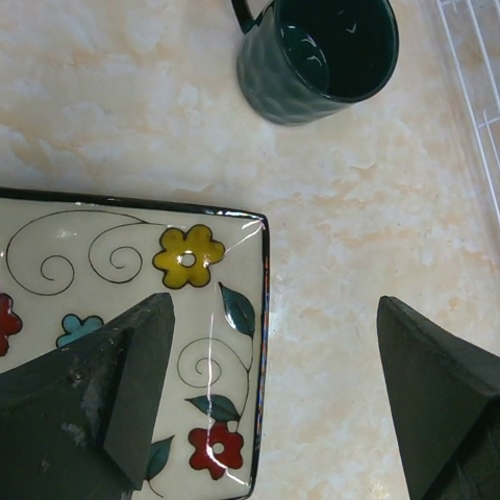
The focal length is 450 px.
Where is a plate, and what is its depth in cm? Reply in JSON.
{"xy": [39, 260], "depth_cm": 27.8}
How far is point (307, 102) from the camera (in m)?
0.29
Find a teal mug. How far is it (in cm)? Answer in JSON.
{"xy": [321, 44], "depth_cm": 35.2}
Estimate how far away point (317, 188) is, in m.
0.37
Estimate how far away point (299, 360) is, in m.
0.36
